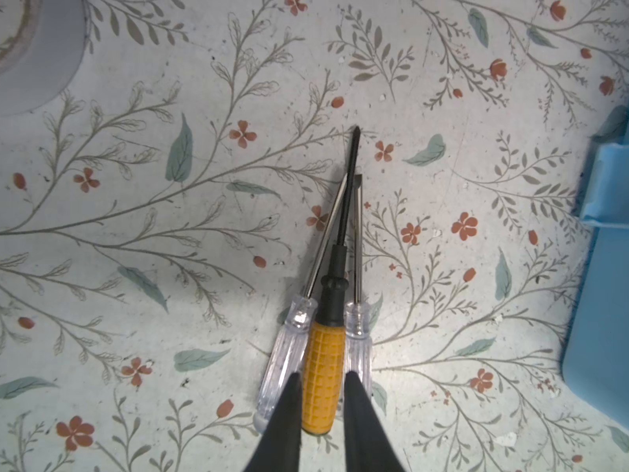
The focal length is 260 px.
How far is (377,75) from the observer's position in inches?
6.19

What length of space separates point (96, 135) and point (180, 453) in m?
0.177

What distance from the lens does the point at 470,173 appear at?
164 millimetres

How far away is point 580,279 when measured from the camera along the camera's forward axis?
17.3cm

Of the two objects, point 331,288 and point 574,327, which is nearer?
point 331,288

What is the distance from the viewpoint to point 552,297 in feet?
0.564

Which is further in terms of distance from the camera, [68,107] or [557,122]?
[557,122]

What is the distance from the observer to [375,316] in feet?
0.537

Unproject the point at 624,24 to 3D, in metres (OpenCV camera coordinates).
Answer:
(0.203, -0.129, 0.167)

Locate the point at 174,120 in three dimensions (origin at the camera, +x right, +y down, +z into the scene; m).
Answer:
(-0.078, -0.060, 0.150)

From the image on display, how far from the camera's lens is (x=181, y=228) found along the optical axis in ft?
0.502

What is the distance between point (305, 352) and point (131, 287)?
10.4cm

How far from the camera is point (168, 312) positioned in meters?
0.155

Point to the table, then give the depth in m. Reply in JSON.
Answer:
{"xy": [107, 286], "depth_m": 0.152}

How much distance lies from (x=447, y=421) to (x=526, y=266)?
108mm

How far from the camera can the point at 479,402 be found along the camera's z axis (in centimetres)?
17.1

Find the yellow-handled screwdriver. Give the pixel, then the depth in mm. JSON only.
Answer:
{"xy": [326, 351], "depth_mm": 142}

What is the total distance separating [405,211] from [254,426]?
0.153 meters
